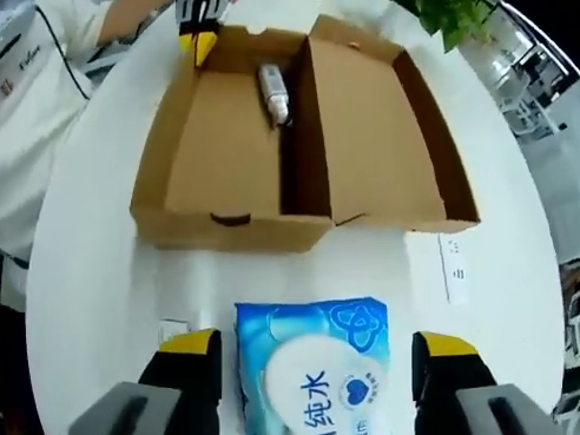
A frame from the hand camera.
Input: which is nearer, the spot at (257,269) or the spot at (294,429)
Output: The spot at (294,429).
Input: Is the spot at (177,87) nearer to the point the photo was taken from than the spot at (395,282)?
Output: Yes.
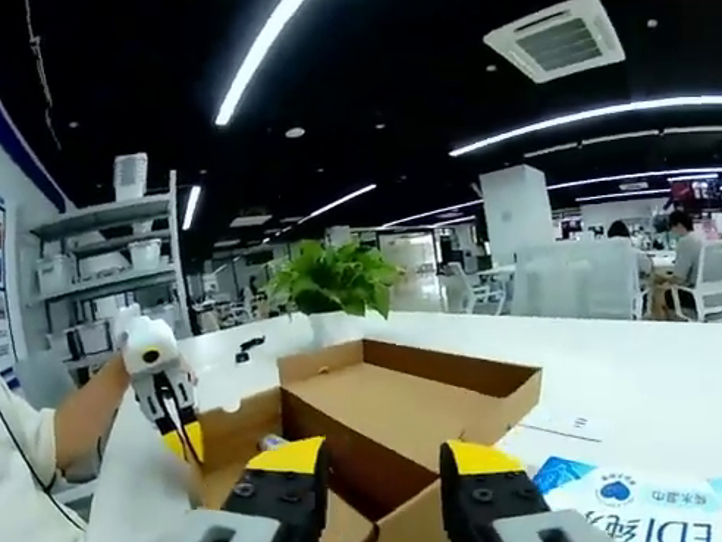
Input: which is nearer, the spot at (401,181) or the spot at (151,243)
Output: The spot at (151,243).
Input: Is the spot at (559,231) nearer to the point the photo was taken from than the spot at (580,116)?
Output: No.
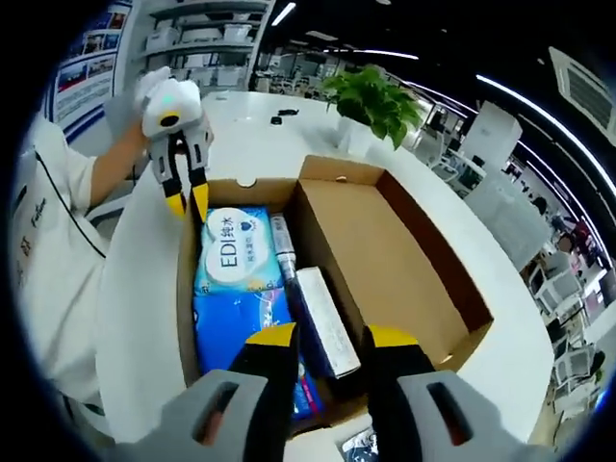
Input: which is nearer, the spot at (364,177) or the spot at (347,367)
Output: The spot at (347,367).
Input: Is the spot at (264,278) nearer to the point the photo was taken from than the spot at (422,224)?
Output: Yes.
